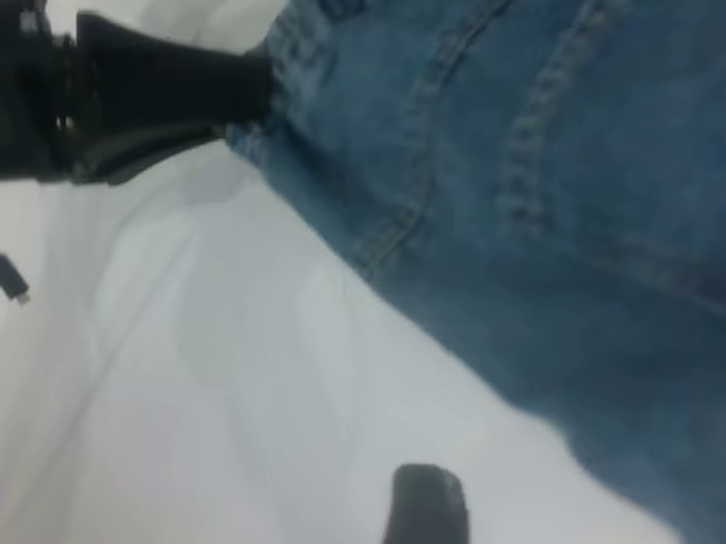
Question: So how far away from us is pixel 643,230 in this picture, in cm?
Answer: Roughly 29.4 cm.

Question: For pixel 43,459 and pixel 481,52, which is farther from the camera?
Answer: Pixel 43,459.

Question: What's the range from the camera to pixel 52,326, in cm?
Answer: Roughly 54.7 cm.

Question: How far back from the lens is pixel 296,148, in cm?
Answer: Roughly 34.7 cm.

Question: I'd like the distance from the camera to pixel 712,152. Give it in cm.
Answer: Roughly 28.5 cm.

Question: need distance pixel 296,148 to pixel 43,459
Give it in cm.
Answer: Roughly 27.4 cm.

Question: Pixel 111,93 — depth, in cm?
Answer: Roughly 31.0 cm.

